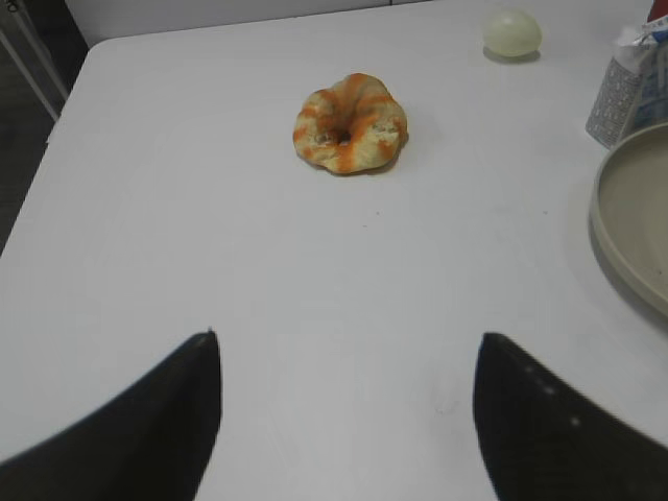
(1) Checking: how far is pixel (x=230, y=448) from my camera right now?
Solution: about 327 mm
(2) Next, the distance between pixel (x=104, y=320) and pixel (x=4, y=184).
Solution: about 1261 mm
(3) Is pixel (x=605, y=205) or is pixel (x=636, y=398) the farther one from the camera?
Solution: pixel (x=605, y=205)
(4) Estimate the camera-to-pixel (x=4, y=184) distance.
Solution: about 1400 mm
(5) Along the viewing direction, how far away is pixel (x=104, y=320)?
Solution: about 389 mm
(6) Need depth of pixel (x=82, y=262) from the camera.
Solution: about 424 mm
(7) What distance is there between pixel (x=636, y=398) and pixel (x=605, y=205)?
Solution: about 147 mm
